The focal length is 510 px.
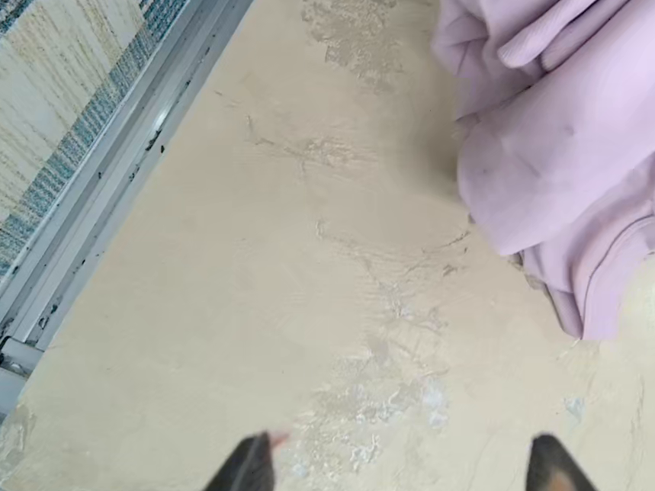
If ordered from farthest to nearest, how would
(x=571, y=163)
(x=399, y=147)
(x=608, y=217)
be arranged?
(x=399, y=147) → (x=608, y=217) → (x=571, y=163)

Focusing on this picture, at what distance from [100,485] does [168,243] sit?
0.507 feet

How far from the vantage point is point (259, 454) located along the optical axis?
0.096 metres

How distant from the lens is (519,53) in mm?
233

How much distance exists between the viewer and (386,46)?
0.472m

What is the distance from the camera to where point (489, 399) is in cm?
39.0

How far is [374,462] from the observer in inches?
15.04

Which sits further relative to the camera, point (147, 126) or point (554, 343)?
point (147, 126)

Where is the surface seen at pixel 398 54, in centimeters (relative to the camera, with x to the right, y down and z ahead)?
(6.8, -17.2, 46.9)

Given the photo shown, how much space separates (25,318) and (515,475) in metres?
0.382

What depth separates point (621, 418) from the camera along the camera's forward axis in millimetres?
384

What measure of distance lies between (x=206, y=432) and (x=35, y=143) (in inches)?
9.66

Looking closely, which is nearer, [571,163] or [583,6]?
[583,6]

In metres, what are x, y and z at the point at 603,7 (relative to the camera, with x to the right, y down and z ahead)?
(0.128, -0.103, 0.211)

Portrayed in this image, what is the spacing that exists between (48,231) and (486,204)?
36.2 cm

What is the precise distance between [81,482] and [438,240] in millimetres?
291

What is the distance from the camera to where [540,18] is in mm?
229

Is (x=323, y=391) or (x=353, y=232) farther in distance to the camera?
(x=353, y=232)

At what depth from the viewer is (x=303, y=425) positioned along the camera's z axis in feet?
1.277

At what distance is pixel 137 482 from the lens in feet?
1.259

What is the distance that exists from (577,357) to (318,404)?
204 millimetres

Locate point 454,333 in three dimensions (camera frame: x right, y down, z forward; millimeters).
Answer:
(101, 63, 403)

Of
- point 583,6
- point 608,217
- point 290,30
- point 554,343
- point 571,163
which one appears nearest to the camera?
point 583,6
